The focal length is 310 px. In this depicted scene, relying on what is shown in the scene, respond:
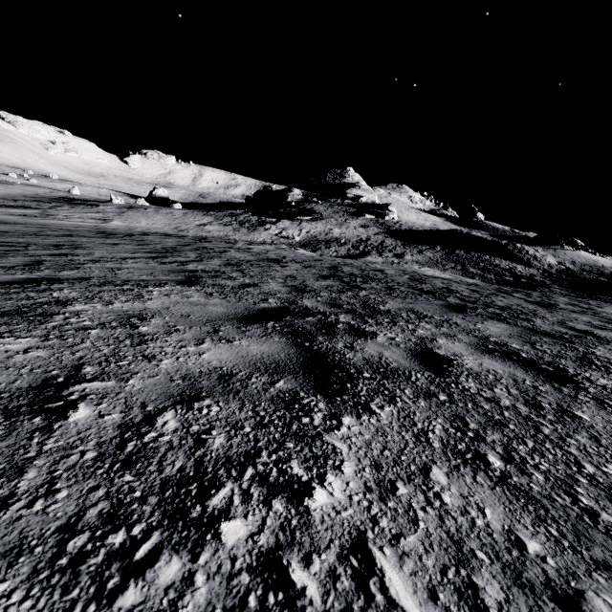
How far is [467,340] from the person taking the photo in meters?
3.59

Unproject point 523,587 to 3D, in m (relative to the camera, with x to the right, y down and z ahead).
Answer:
(0.59, 0.76, 0.83)

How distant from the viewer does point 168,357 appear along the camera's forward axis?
202 centimetres

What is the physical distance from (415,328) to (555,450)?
2423 mm

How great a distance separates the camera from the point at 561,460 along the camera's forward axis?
1474 millimetres

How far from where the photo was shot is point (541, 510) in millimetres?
1130

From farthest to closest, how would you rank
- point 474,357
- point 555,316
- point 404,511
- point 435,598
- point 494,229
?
point 494,229
point 555,316
point 474,357
point 404,511
point 435,598

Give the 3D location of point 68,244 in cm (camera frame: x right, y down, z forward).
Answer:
(-749, -194, 965)

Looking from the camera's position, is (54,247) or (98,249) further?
(98,249)

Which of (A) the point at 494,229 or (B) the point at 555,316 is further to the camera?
(A) the point at 494,229

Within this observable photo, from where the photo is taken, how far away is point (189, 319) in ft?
9.91

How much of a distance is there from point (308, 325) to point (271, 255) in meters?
11.7

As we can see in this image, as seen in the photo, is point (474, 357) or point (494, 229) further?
point (494, 229)

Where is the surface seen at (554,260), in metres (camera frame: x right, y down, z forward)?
(23.48, -4.30, 28.95)

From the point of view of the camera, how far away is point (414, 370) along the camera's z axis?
2445mm

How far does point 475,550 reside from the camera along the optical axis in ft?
3.01

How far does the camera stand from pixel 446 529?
3.21 ft

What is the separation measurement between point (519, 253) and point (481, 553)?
3520 centimetres

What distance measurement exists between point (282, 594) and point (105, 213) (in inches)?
1361

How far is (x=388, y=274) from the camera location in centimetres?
1232

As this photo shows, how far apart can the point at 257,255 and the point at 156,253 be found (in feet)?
15.5

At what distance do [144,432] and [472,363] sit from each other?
266cm

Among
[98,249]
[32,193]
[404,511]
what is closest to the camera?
[404,511]
